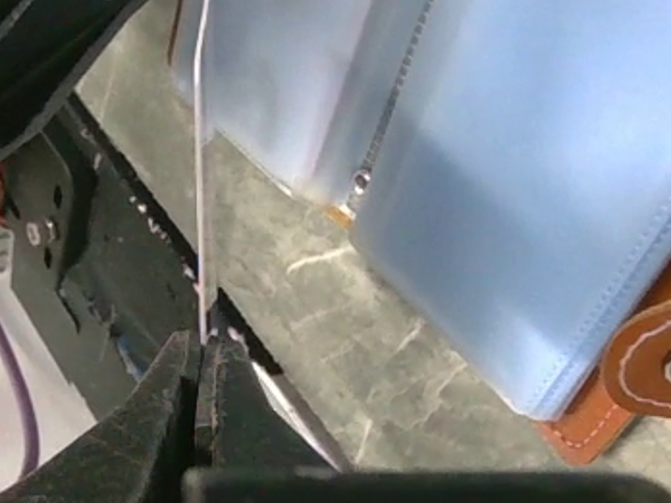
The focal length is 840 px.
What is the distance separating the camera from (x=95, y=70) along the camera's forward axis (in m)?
0.294

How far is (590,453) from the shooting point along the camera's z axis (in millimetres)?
169

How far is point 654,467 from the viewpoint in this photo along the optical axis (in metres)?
0.167

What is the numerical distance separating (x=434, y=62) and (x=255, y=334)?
0.119 m

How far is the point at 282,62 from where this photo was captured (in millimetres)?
195

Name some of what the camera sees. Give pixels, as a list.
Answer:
- thin credit card (201, 122)

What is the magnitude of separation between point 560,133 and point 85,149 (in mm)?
210

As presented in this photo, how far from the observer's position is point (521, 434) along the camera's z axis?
0.189m

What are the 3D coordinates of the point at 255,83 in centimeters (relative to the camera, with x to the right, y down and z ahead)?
(-2.0, -4.1, 20.3)

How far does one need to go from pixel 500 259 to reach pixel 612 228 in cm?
2.5

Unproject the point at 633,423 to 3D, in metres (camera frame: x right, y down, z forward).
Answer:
(0.057, 0.033, 0.168)

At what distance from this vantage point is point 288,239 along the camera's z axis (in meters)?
0.233

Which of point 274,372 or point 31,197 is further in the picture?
point 31,197

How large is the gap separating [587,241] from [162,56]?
156mm

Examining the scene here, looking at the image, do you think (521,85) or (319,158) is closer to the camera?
(521,85)

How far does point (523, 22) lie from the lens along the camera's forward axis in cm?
15.0

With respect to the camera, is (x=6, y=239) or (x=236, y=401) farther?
(x=6, y=239)

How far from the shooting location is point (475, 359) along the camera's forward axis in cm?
17.6
